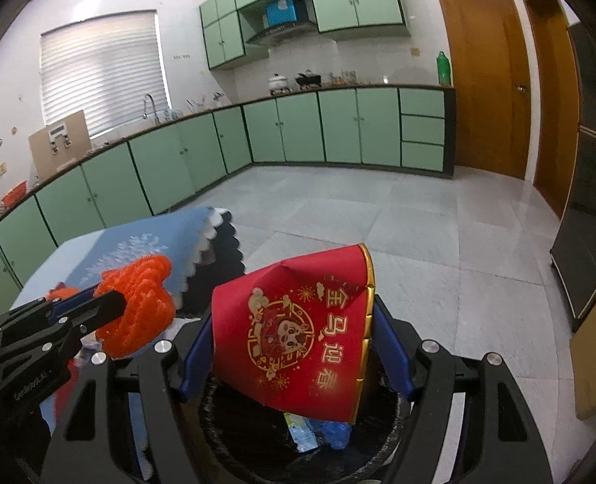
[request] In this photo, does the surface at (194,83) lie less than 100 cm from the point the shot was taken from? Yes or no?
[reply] no
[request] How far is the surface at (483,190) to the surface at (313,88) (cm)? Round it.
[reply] approx. 168 cm
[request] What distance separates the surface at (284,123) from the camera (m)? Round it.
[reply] approx. 2.16 m
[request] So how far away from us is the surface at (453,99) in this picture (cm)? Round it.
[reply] approx. 127 cm
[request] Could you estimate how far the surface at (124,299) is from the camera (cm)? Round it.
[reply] approx. 12 cm
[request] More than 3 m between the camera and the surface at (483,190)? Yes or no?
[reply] no
